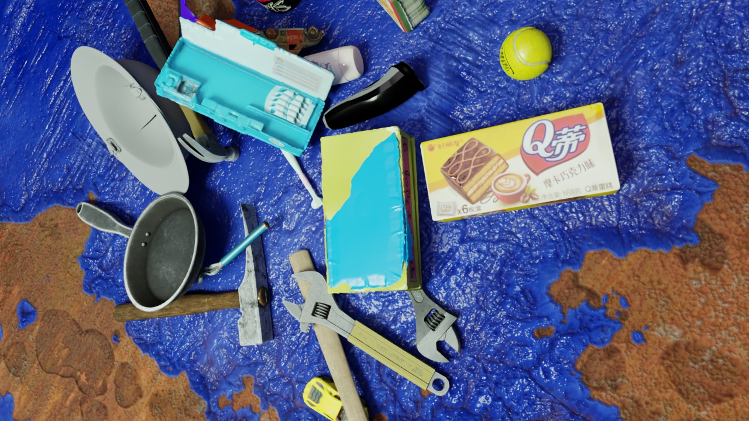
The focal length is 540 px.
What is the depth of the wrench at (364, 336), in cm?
76.0
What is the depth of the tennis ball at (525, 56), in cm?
69.4
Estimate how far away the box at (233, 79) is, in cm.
74.6
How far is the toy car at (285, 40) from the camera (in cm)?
80.3
